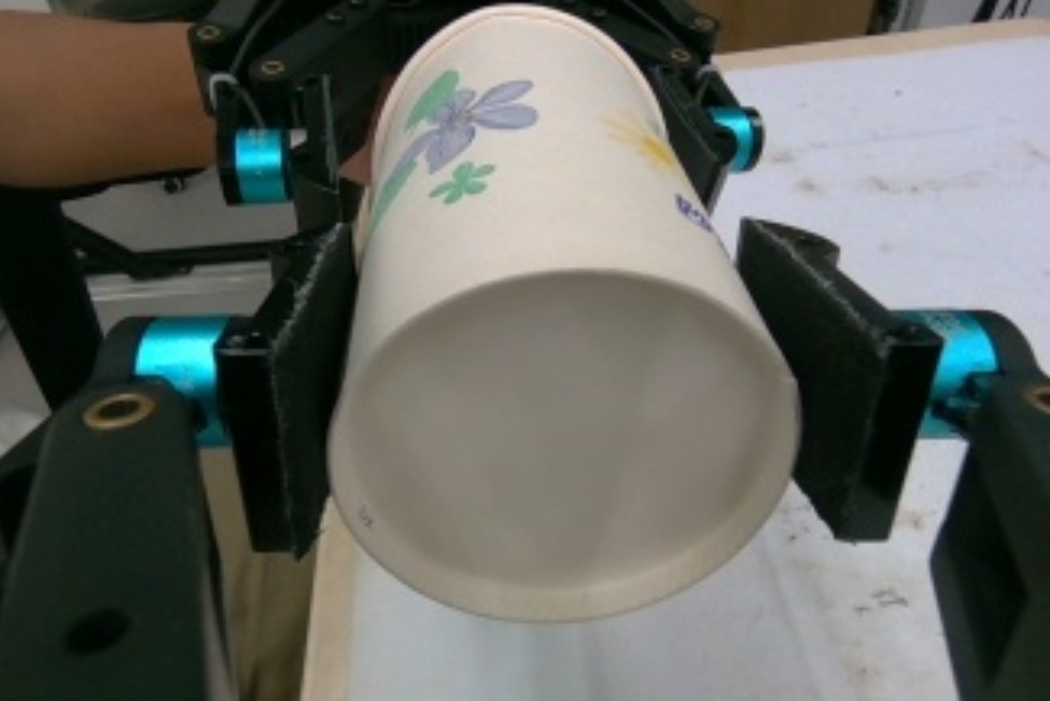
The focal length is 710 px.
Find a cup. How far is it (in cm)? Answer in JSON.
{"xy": [570, 411], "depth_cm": 7.7}
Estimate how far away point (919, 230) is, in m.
0.351
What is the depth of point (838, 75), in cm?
50.6
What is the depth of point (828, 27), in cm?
184.9
